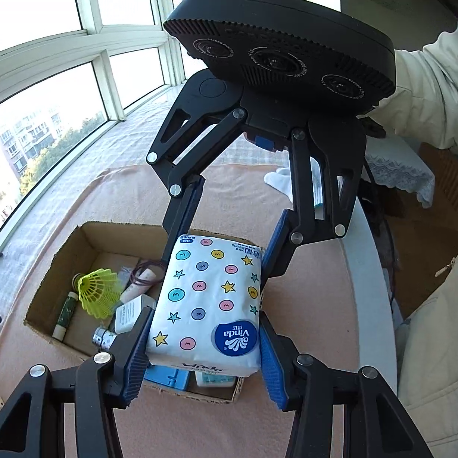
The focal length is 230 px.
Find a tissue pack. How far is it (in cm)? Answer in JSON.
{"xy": [206, 301], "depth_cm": 11.2}
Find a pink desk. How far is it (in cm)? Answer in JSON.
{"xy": [202, 439], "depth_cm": 17.5}
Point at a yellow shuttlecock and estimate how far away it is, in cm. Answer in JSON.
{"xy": [98, 292], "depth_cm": 25.6}
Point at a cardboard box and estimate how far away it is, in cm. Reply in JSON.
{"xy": [65, 268], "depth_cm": 28.0}
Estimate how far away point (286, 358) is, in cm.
8.0
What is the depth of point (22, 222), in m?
0.453
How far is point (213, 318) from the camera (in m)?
0.106
